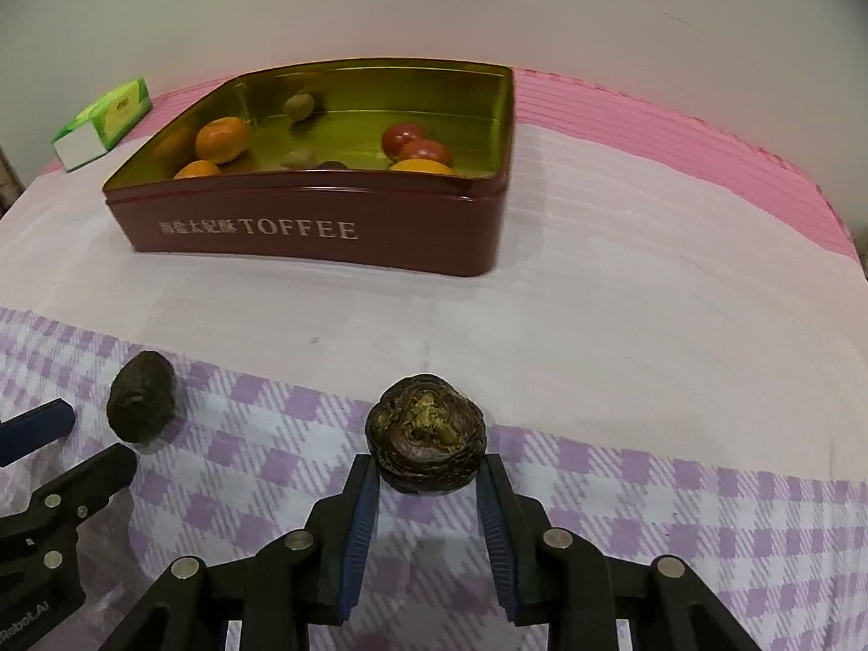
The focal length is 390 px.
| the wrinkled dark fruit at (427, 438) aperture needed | 3.8 cm |
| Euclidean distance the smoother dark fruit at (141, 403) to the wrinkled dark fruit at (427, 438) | 10.7 cm |
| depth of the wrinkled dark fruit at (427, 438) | 11.2 cm |
